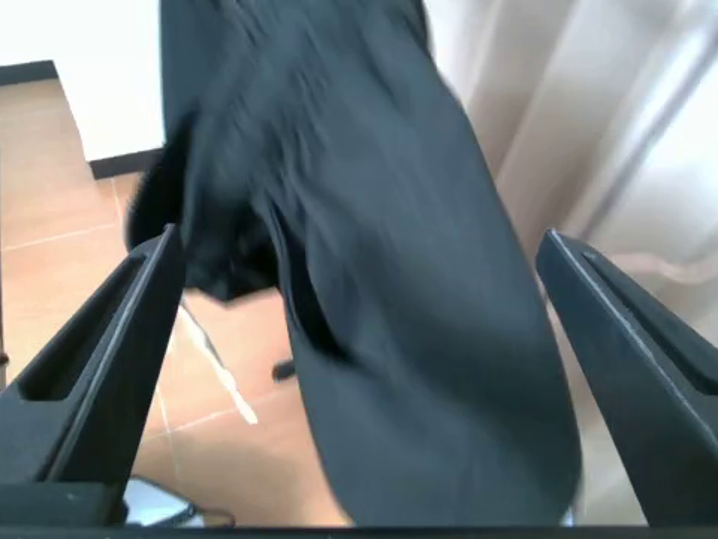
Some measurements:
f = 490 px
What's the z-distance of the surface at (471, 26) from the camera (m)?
0.956

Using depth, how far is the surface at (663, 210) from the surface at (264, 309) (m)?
1.133

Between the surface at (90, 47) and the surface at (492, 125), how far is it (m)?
1.332

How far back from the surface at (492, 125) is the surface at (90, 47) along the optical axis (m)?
0.517

